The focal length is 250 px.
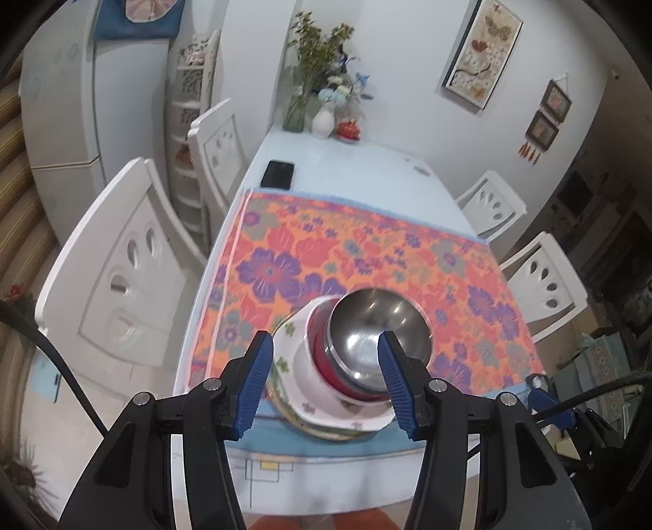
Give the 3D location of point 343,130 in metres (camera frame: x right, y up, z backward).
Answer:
(0.087, 0.608, -0.950)

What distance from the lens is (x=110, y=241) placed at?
0.250 meters

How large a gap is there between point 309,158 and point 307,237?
428 mm

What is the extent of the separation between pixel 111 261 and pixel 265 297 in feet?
0.817

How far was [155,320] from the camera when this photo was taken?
35.3cm

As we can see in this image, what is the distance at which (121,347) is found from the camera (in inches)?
10.16

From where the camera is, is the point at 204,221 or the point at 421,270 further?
the point at 204,221

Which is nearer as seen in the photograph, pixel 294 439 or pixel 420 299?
pixel 294 439

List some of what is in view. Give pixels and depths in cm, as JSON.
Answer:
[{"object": "table", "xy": [346, 171], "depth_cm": 78.2}, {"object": "floral cloth", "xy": [367, 253], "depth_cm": 52.0}, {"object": "black phone", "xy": [277, 174], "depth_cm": 64.6}]

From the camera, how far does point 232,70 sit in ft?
2.118

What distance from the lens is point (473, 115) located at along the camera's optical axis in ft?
3.004

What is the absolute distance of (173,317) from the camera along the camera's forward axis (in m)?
0.412

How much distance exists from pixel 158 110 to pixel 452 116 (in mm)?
1391

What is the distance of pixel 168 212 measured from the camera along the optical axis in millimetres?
421

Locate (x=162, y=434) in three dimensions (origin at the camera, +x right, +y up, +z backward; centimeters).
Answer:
(-5.5, -5.6, -5.9)

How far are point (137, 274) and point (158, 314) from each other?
84 mm

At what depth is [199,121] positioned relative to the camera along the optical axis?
451mm

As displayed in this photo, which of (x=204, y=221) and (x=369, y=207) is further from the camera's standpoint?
(x=204, y=221)
